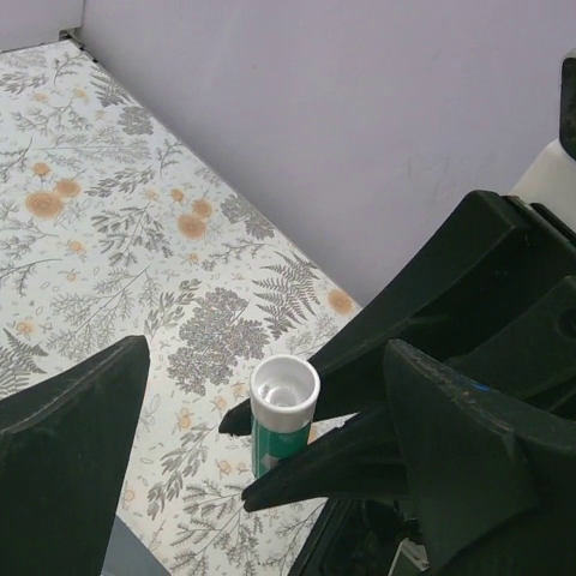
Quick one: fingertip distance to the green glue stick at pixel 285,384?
1.7 cm
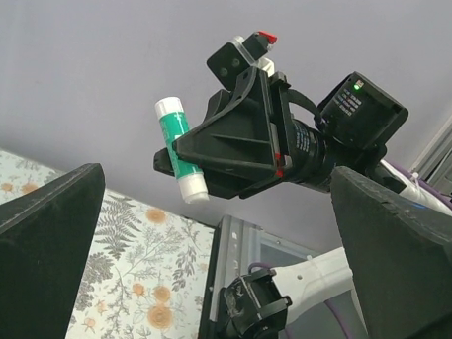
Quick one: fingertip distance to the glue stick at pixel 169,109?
13.7 cm
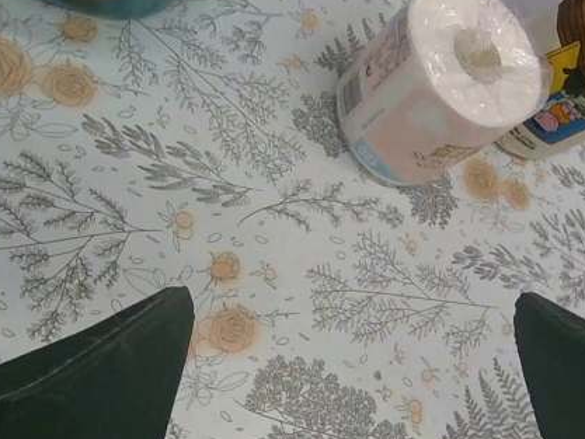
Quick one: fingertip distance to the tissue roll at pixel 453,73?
22.4 cm
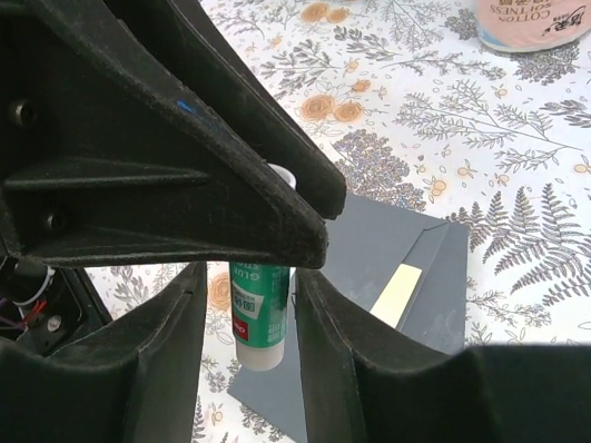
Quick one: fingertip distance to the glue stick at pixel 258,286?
1.7 cm
